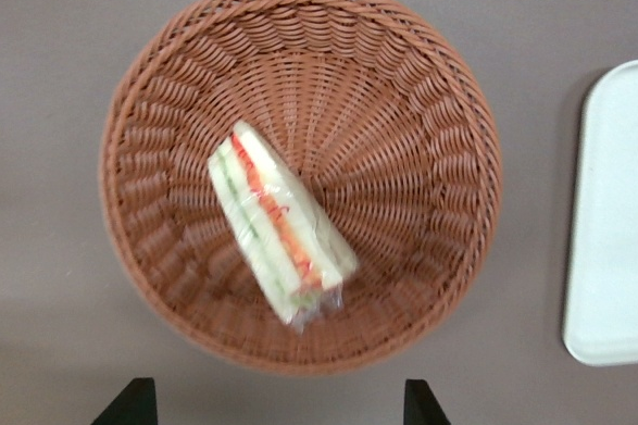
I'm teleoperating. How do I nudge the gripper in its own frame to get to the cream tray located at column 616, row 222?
right 27.5 cm / up 4.3 cm / forward 20.7 cm
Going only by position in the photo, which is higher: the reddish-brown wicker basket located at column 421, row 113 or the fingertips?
the reddish-brown wicker basket located at column 421, row 113
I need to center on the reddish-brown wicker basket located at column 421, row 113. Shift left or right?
right
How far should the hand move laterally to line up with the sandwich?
left 1.0 cm
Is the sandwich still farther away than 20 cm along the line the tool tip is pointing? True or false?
false
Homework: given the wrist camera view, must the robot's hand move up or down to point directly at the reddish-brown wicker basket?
up
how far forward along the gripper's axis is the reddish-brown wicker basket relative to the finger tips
18.5 cm
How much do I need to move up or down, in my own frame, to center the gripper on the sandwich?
up 4.7 cm
